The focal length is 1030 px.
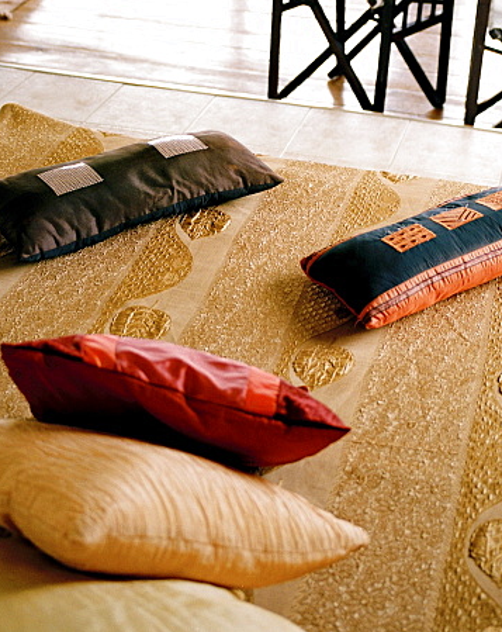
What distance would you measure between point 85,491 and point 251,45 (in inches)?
135

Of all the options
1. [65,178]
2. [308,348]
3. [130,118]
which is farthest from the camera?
[130,118]

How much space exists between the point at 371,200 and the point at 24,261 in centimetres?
69

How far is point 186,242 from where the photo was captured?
1.93m

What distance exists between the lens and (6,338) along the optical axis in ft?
5.46

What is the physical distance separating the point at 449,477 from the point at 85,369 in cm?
51

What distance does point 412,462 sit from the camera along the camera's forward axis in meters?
1.42

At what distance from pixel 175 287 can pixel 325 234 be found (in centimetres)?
33

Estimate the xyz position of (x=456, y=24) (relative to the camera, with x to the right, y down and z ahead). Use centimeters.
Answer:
(92, -131, 451)

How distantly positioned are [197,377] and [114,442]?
0.45ft

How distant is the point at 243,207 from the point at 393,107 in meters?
1.78

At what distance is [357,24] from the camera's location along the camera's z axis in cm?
348

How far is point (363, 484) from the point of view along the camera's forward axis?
1.39 m

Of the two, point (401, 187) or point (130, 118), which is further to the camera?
point (130, 118)

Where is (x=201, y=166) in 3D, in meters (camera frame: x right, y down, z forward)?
(-0.10, -0.30, 2.04)

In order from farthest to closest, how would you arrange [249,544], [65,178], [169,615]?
1. [65,178]
2. [249,544]
3. [169,615]

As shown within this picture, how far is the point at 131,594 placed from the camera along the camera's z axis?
965 mm

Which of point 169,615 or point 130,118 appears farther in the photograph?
point 130,118

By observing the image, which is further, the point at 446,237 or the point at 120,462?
the point at 446,237

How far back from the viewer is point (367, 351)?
163 cm

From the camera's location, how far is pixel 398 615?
3.98 ft

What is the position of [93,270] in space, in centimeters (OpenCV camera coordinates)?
(-28, -8, 184)

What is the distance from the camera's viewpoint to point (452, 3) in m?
3.46
